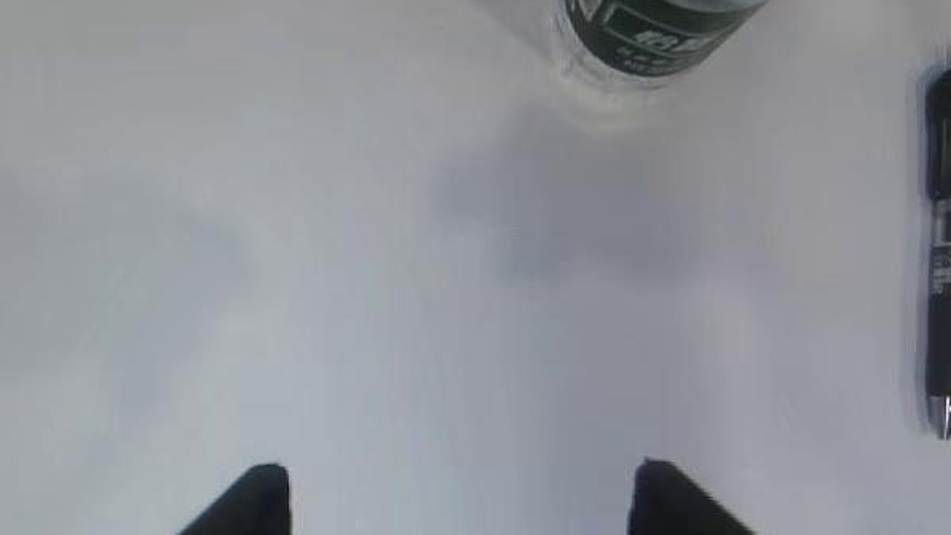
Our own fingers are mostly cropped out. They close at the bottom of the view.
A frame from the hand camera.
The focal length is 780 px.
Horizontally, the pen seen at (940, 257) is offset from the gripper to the right.
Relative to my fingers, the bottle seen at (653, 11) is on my right.
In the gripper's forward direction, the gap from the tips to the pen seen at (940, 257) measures 172 mm.
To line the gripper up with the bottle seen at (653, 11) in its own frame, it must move 72 mm up.
